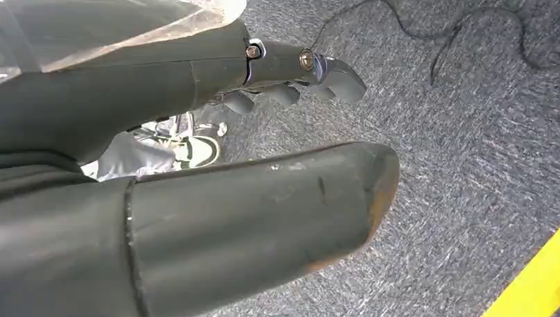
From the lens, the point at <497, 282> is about 0.508 metres away.
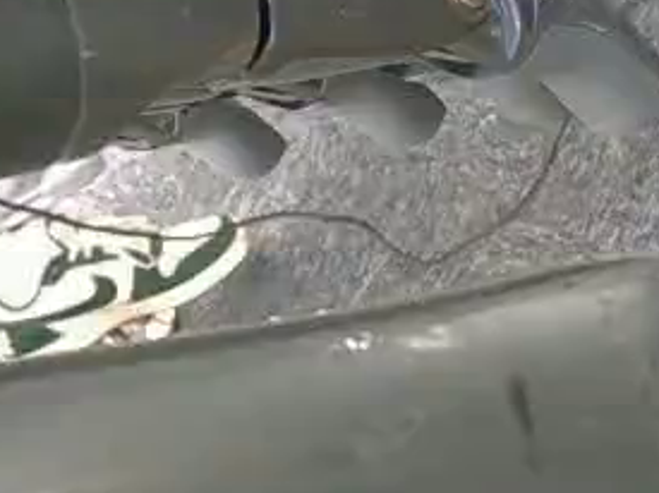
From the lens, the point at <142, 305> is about 1.187 metres away.
